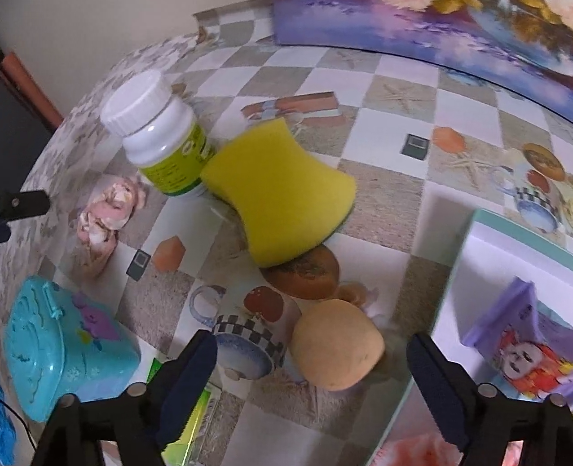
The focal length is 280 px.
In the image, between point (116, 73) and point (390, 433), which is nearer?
point (390, 433)

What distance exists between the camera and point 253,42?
33.1 cm

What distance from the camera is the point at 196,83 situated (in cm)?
30.6

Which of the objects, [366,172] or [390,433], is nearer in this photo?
[390,433]

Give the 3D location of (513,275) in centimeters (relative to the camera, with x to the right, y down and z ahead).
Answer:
(14.9, 2.5, 13.4)

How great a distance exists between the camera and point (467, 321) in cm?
13.3

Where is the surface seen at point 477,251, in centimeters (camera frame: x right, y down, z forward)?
(12.3, 1.0, 14.7)

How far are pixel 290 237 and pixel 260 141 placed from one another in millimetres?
77

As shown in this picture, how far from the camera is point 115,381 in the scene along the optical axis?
14.7cm

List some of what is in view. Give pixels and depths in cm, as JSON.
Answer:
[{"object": "green label", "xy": [176, 166], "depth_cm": 18.0}, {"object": "small green packet", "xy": [197, 425], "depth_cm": 12.7}, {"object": "tan rounded sponge", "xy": [336, 347], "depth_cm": 13.5}]

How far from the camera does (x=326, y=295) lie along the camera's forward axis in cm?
16.4

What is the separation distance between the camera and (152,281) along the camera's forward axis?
0.644ft

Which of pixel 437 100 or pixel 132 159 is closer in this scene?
pixel 132 159

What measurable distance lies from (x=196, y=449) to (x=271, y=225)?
0.16 meters

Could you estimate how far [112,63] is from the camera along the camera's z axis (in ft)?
1.66

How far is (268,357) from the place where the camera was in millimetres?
155

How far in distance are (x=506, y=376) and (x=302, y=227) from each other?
143 millimetres

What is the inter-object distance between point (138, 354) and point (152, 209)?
0.12 m
